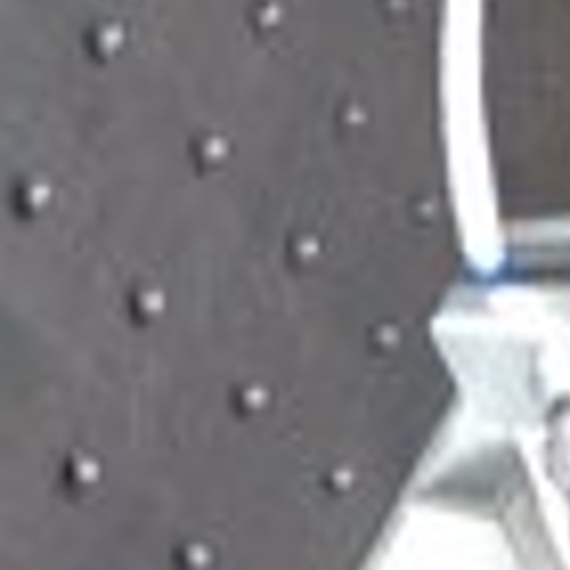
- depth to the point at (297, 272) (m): 0.170
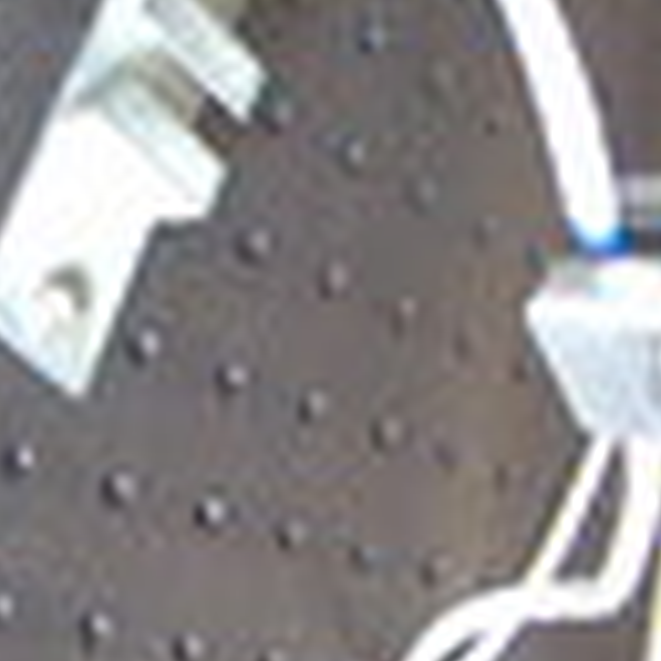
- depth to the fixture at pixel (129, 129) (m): 0.214
